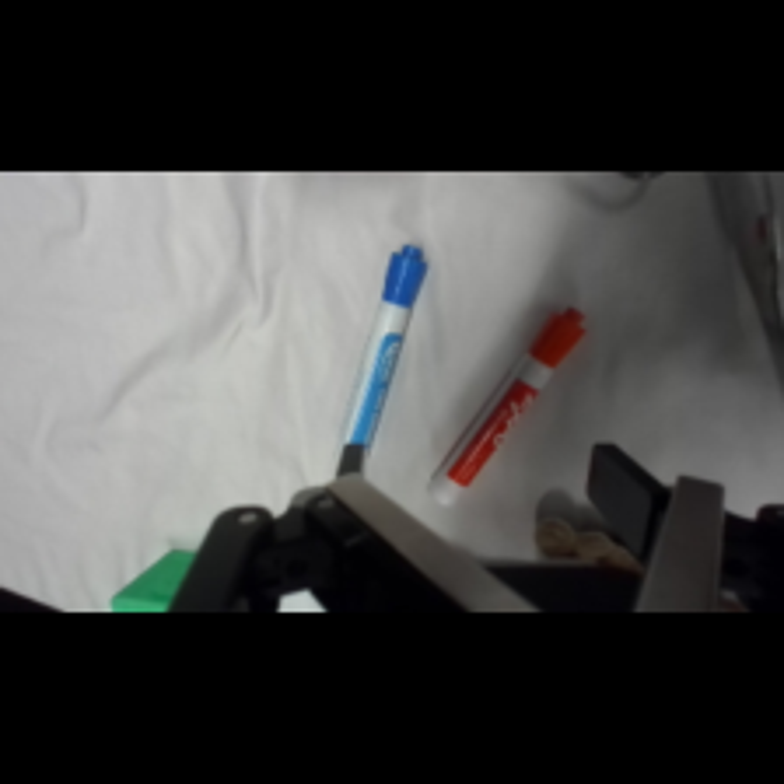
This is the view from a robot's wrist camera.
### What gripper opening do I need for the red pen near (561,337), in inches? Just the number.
0.6

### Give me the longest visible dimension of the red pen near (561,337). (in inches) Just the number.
4.6

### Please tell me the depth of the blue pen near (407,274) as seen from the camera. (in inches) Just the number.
8.4

